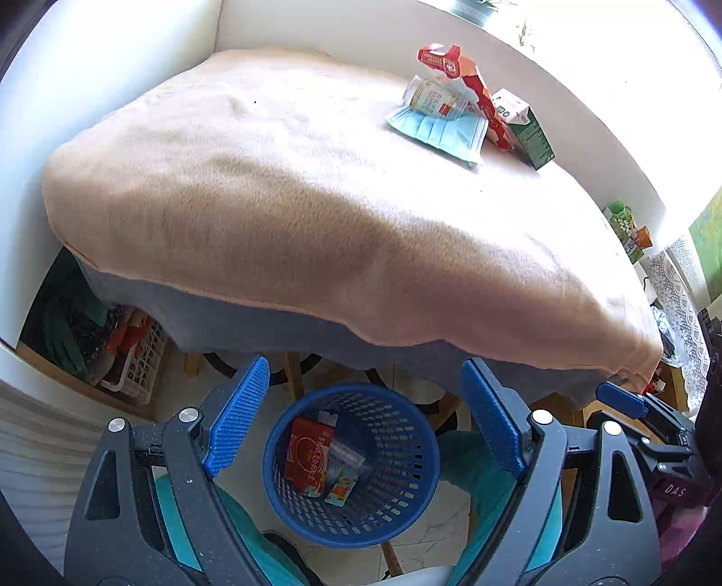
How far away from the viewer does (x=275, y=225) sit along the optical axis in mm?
142

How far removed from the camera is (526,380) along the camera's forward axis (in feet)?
0.893

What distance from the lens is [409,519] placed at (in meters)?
0.288

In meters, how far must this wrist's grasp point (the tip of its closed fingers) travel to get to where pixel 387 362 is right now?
0.176

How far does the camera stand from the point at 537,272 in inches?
6.59

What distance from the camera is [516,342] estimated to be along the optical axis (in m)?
0.197

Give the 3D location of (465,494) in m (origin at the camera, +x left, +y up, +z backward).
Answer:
(-0.339, -0.682, -0.672)

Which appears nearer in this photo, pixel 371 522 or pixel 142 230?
pixel 142 230

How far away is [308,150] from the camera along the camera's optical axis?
0.161m

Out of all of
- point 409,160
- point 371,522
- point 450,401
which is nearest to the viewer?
point 409,160

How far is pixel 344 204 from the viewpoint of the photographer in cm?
14.2

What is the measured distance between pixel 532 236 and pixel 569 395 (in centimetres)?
37.1

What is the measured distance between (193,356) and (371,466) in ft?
1.522

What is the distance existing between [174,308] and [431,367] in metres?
0.280

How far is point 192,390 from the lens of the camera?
24.14 inches

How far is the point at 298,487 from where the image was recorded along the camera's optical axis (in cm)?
42.5

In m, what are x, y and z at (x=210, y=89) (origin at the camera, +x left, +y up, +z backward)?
(0.161, 0.208, -0.208)

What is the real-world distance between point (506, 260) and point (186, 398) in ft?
2.562

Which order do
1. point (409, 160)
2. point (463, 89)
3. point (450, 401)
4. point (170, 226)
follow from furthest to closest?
point (450, 401)
point (463, 89)
point (409, 160)
point (170, 226)

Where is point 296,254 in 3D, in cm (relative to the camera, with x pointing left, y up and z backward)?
(3.7, 1.7, -15.2)

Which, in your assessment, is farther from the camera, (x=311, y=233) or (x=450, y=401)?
(x=450, y=401)

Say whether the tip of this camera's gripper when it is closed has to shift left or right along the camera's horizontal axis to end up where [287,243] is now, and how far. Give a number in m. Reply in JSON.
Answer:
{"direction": "left", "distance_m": 0.041}

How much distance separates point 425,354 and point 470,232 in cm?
14.8

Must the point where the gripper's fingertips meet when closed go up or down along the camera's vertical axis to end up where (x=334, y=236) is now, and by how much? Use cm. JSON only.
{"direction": "up", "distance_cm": 6.1}

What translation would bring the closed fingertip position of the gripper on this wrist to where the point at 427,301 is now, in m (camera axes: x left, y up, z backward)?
(-0.040, 0.025, -0.036)

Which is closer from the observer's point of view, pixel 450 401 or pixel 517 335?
pixel 517 335

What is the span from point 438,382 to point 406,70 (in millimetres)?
536
